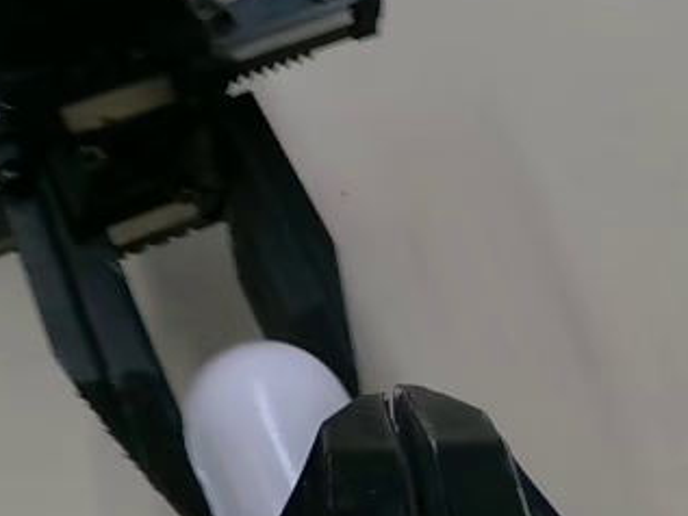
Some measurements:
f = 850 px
Which would the camera see as farther away: the spot at (617, 387) or the case @ (259, 428)?
A: the spot at (617, 387)
B: the case @ (259, 428)
A
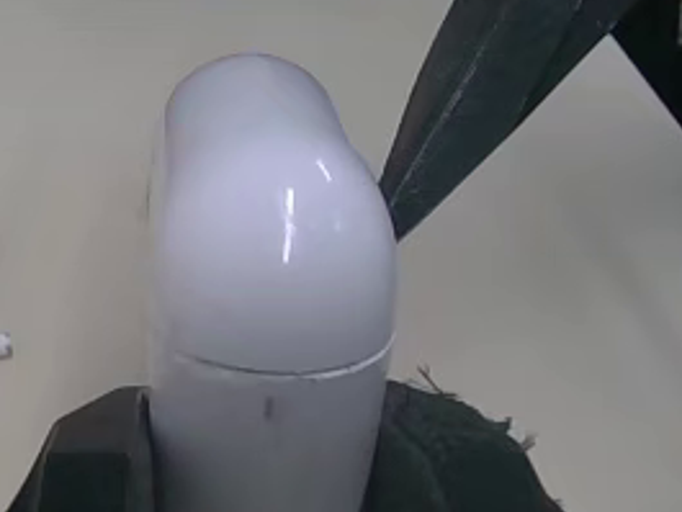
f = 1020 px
Which would the camera see as farther away: the spot at (564, 284) or the glossy white earbud case @ (271, 330)?
A: the glossy white earbud case @ (271, 330)
B: the spot at (564, 284)
B
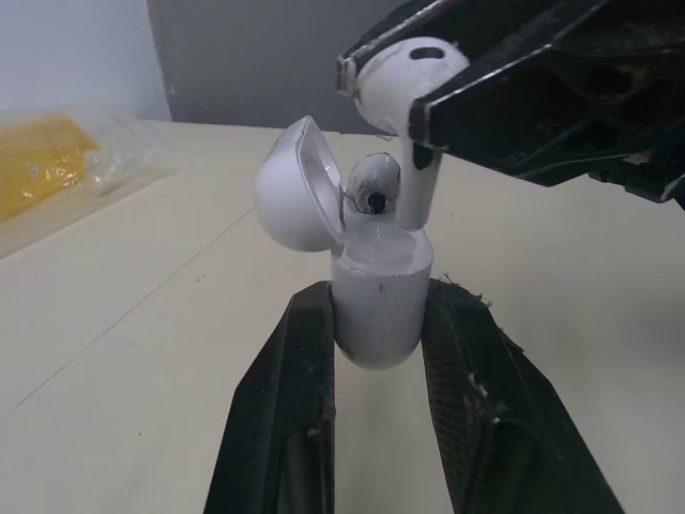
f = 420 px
Which would the camera see as farther away: the spot at (561, 406) or the spot at (381, 363)?
A: the spot at (561, 406)
B: the spot at (381, 363)
B
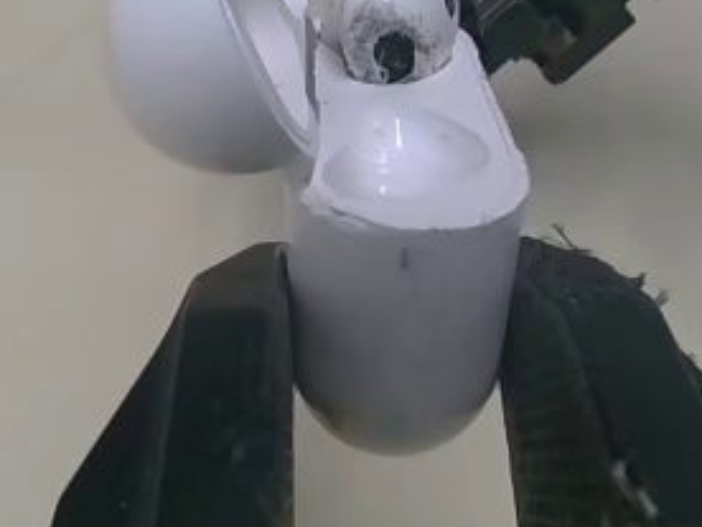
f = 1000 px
Which would the camera see as farther away: the spot at (59, 62) or the spot at (431, 210)?
A: the spot at (59, 62)
B: the spot at (431, 210)
A
